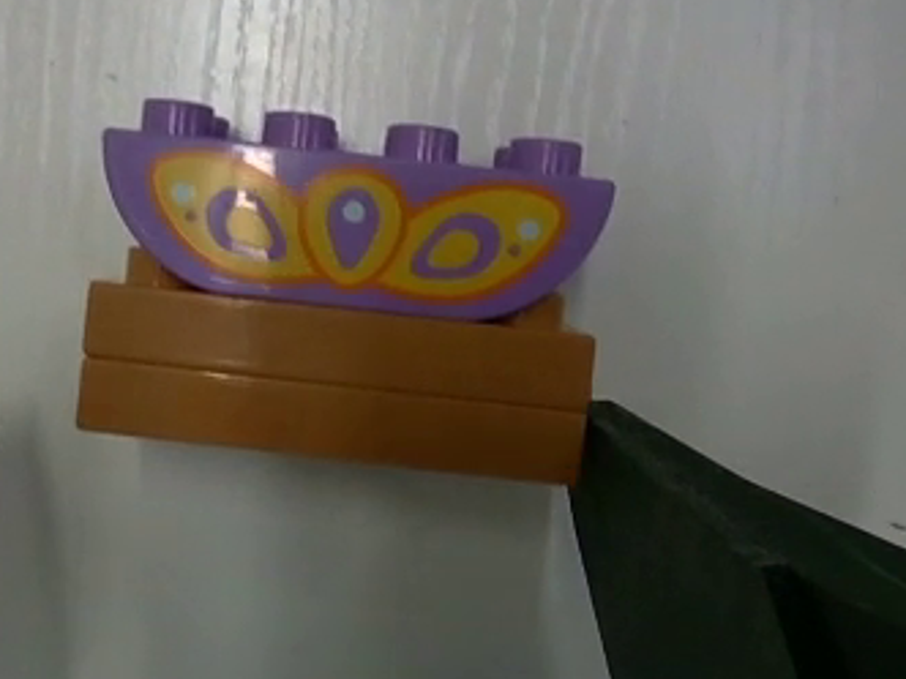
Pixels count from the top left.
How far do I need to slide sideways to line up with the orange-brown lego at pixel (x=337, y=385), in cm? Roughly is fine.

right by 1 centimeter

Need to know: does aligning with the purple curved lego at pixel (x=356, y=211) require a leftward move of the jaws? (Y/N)

N

How far forward, along the gripper's axis, is the purple curved lego at pixel (x=356, y=211) from the tips of the jaws, in cm? Roughly is fine.

1 centimeter

